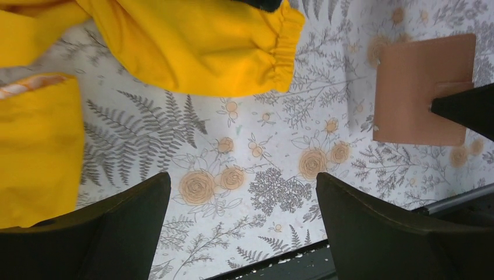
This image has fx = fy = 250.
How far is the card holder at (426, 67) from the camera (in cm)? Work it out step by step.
Physical span ≈ 10.2 cm
Edge pixels: (421, 144), (427, 40)
Apparent span = √((427 − 421)² + (144 − 40)²) = 104 px
Distance = focal length × physical span / apparent span = 250 × 10.2 / 104 = 24.5 cm
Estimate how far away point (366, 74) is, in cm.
32.7
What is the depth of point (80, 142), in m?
0.234
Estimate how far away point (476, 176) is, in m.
0.410
